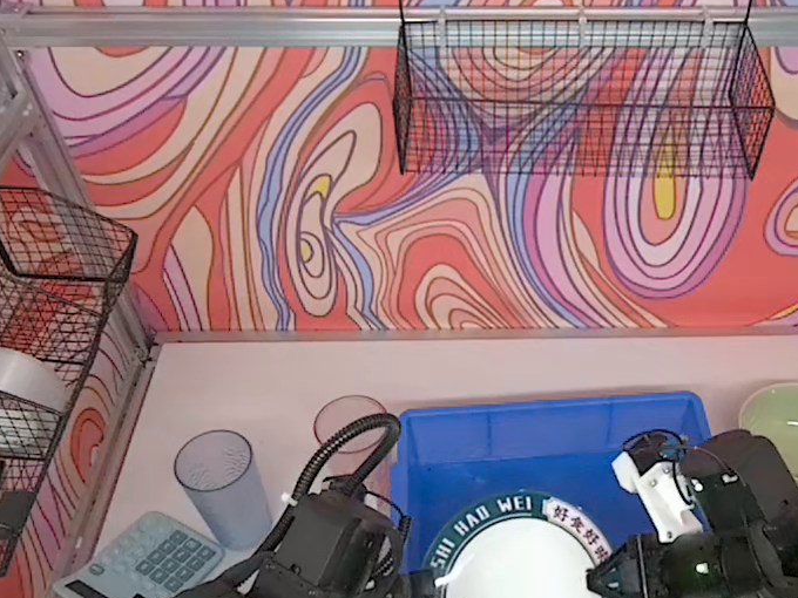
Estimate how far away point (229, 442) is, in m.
0.939
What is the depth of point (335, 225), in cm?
114.4
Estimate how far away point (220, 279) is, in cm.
120.6
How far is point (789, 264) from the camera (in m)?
1.208
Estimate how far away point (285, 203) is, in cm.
111.5
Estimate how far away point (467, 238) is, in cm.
117.2
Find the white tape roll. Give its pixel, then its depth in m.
(15, 401), 0.716 m
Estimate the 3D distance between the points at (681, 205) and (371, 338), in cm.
48.6
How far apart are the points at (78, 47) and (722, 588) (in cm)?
88.9
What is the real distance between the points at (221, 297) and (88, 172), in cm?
23.5
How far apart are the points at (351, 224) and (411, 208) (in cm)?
8.5
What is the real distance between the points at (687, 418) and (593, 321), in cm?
28.7
